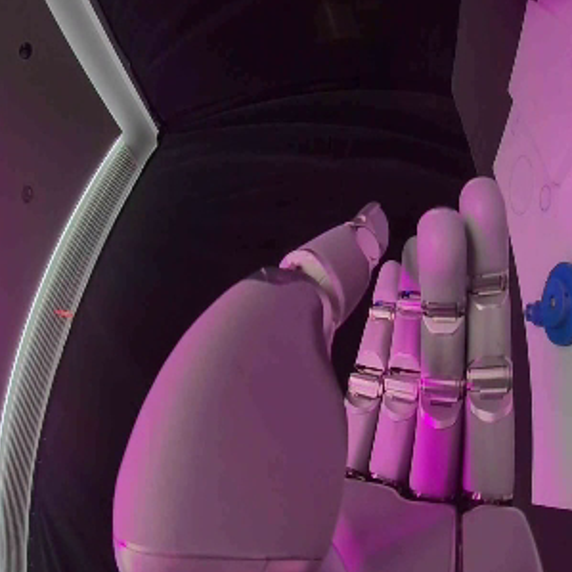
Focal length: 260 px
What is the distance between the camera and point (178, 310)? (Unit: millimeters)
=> Around 831 millimeters.
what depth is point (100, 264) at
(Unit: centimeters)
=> Around 114.6 centimeters.
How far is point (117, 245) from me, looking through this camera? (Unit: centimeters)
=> Around 114.6 centimeters.
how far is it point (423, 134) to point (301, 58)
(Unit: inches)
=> Around 25.5 inches.
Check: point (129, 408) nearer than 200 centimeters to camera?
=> Yes.
